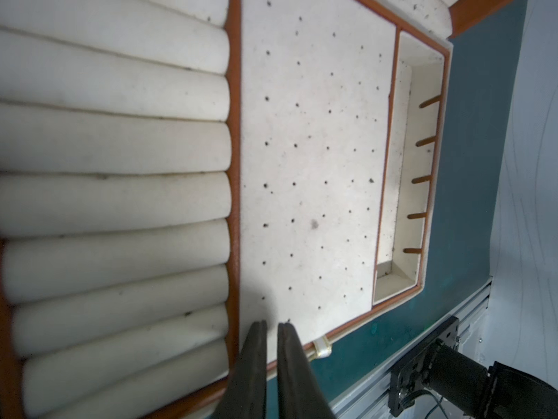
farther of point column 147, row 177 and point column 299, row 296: point column 299, row 296
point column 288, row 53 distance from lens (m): 0.085
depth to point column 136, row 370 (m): 0.070
